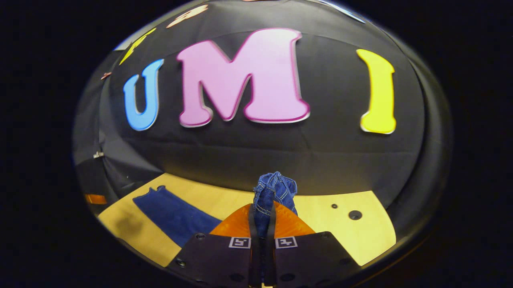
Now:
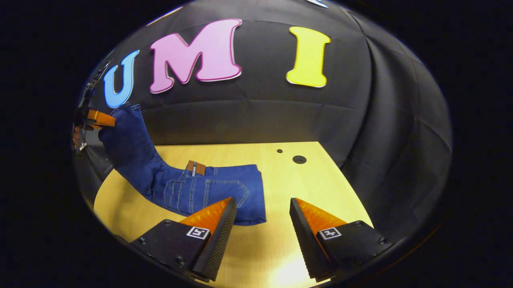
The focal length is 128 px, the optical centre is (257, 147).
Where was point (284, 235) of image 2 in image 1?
out of view
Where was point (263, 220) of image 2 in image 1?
out of view
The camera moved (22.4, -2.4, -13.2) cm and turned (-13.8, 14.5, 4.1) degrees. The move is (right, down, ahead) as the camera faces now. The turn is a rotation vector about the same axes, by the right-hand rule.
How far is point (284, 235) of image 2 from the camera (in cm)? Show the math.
Same point in image 1: out of view, so can't triangulate
Depth ≈ 22.9 cm
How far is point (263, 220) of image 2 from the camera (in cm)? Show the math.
Same point in image 1: out of view, so can't triangulate
Depth ≈ 25.2 cm
